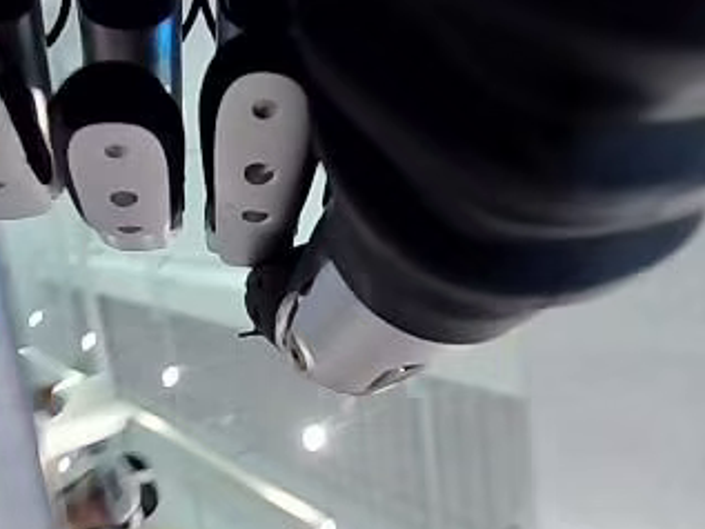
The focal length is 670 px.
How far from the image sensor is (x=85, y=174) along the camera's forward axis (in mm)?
98

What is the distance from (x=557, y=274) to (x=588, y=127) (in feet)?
0.070

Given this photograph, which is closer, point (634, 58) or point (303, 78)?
point (634, 58)

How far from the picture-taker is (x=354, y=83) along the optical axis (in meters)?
0.069

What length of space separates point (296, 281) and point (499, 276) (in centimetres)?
4.0

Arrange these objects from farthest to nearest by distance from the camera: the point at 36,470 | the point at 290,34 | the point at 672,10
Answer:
the point at 36,470, the point at 290,34, the point at 672,10

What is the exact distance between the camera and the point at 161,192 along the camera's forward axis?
0.104 metres

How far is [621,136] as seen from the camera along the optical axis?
0.218 ft

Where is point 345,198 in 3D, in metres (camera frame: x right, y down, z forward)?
(-0.001, -0.008, 0.081)

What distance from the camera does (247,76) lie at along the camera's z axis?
0.270 feet

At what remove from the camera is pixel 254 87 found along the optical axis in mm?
84

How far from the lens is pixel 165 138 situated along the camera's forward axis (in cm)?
9.5

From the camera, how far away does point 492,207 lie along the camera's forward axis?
0.075m

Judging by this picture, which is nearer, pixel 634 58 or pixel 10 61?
pixel 634 58

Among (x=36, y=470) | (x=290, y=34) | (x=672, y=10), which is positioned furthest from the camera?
(x=36, y=470)

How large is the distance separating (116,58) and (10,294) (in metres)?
0.401

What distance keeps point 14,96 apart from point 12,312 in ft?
1.344

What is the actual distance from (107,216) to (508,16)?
7.4 centimetres

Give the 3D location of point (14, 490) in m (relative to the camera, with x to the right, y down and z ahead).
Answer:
(-0.243, 0.165, 0.455)

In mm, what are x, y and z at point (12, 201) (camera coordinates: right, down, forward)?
(-55, -10, 103)

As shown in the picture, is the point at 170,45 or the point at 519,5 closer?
the point at 519,5

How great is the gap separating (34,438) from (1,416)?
3.2 centimetres

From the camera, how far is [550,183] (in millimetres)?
71
